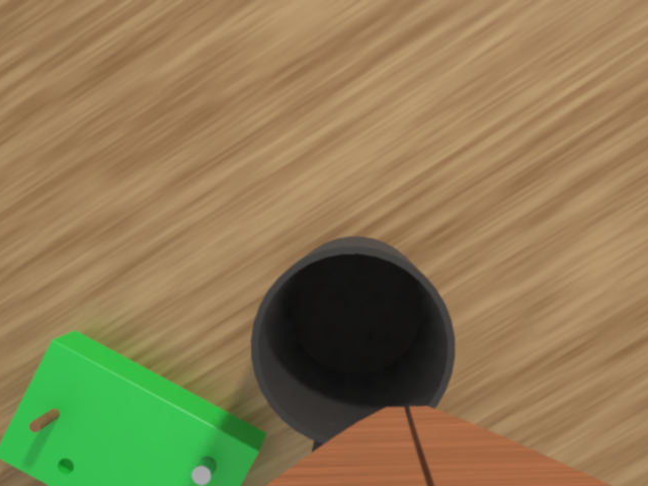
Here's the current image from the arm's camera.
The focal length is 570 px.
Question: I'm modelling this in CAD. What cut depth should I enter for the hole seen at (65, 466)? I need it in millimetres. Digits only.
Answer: 6

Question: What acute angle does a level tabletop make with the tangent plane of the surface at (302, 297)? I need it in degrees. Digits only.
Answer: 0

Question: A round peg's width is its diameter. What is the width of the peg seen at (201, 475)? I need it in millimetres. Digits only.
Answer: 10

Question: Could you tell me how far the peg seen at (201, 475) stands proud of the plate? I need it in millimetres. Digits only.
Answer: 12

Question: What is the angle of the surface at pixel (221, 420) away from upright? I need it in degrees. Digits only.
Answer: 0

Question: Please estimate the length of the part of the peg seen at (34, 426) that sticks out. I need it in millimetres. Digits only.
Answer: 19

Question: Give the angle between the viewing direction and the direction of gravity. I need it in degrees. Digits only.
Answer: 5

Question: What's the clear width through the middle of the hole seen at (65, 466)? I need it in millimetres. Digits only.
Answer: 9

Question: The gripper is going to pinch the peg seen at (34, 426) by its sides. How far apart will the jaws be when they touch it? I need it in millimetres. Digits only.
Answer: 6

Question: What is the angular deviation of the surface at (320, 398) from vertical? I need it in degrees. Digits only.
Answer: 0

